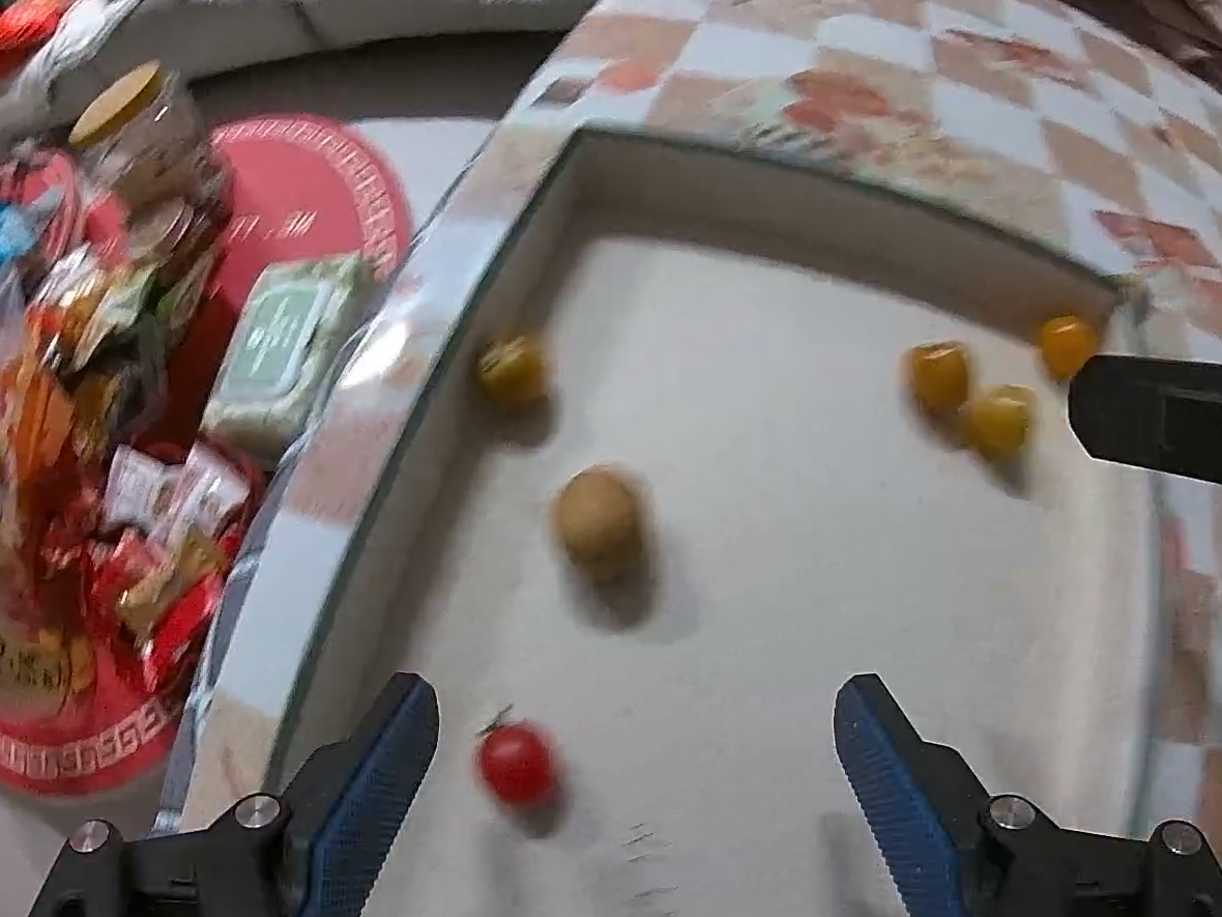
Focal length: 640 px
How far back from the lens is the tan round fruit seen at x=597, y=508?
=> 6.0 in
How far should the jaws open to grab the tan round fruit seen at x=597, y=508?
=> 0.8 in
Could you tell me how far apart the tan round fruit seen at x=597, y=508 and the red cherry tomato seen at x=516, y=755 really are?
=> 2.4 in
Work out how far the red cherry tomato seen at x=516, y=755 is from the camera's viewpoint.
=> 5.5 in
